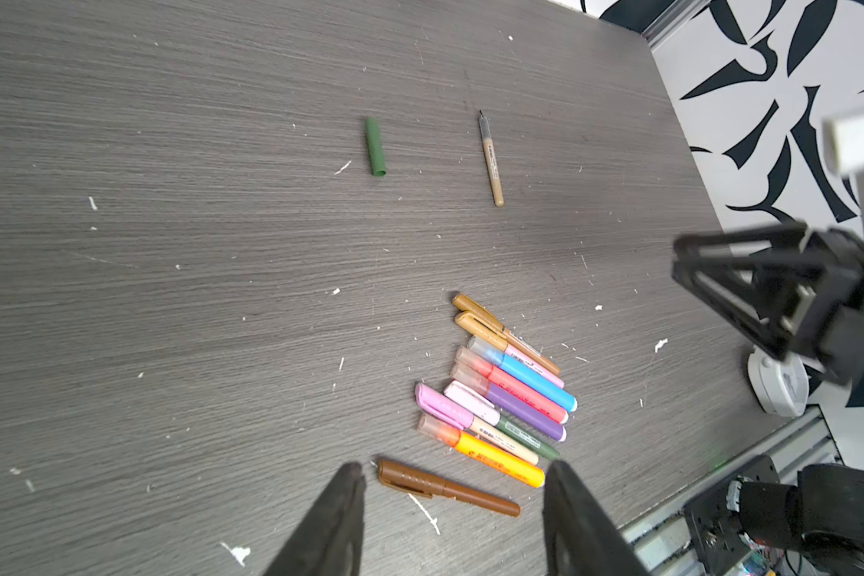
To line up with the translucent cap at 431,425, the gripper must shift left.
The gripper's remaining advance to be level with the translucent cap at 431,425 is 0.179 meters.
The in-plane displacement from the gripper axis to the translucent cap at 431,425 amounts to 0.014 meters left and 0.178 meters down.
